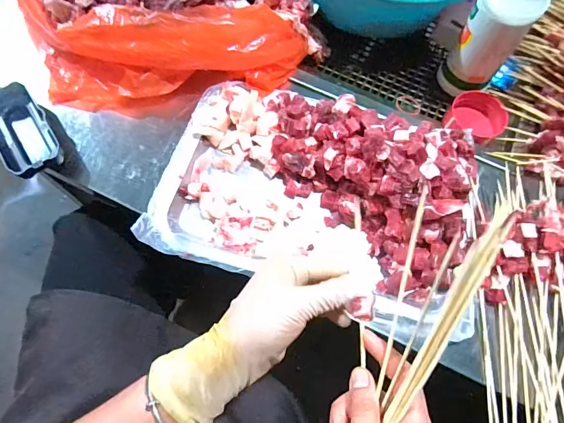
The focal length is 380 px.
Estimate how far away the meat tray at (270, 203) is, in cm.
36.8
